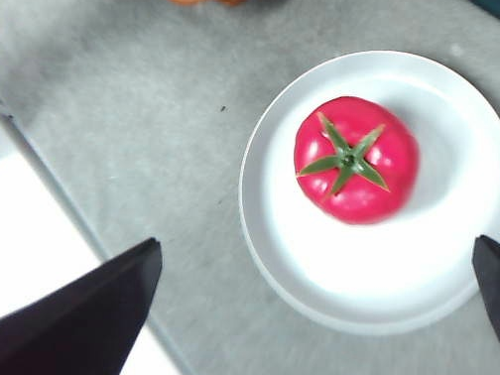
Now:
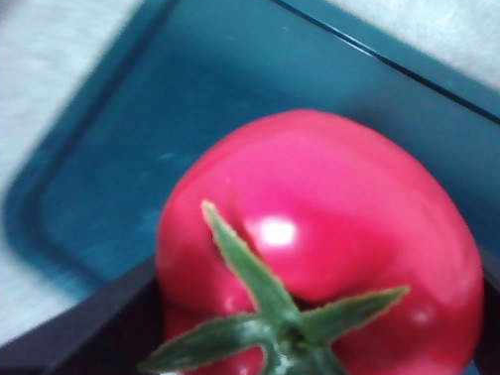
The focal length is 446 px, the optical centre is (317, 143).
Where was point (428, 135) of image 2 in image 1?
out of view
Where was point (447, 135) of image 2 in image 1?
out of view
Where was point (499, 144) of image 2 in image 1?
out of view
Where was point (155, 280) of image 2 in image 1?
on the gripper
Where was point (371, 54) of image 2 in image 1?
out of view
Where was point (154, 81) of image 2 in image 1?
out of view
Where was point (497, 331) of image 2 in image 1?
on the gripper
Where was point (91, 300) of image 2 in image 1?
on the gripper
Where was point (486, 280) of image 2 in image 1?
on the gripper
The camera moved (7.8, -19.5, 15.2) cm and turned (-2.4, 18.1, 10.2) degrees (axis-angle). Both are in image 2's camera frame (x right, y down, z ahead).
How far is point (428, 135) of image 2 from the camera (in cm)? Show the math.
Match in image 1: out of view, so can't triangulate
Depth by eye ≈ 18.7 cm
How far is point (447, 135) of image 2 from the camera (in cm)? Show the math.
Match in image 1: out of view, so can't triangulate
Depth by eye ≈ 18.7 cm
